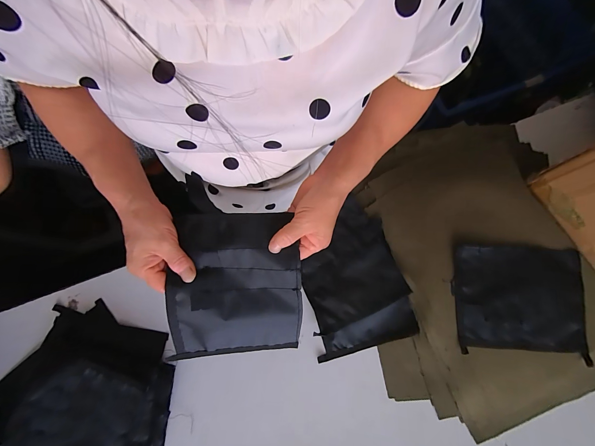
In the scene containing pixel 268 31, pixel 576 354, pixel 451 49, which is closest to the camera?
pixel 268 31

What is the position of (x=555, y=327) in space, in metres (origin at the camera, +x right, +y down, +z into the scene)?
(0.398, 0.161, 0.416)

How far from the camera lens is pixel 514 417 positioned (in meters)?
0.414

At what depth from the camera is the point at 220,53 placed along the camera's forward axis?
0.188 metres

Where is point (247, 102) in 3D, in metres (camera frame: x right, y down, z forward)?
(-0.041, -0.098, 0.219)

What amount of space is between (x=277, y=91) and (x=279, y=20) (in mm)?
47

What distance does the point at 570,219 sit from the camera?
1.425ft

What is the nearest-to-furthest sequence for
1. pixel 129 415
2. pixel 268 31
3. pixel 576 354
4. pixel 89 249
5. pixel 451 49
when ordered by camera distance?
pixel 268 31 < pixel 451 49 < pixel 129 415 < pixel 576 354 < pixel 89 249

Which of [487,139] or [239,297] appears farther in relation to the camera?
[487,139]

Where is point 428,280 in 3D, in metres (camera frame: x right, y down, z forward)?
(0.212, 0.094, 0.440)

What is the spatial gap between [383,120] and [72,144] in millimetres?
362

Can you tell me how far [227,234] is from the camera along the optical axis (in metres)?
0.320

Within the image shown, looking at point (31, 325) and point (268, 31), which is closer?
point (268, 31)

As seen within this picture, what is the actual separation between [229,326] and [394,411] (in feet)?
0.961

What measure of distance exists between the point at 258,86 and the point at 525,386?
1.853 feet

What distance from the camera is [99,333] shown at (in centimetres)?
41.8

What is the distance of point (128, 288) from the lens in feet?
1.524

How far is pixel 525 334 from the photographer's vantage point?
0.412 m

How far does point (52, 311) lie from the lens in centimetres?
44.0

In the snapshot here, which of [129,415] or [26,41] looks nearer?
[26,41]

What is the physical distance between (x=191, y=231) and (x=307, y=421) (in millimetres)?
334

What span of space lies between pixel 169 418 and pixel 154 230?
0.977 feet

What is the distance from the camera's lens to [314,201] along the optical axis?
300mm
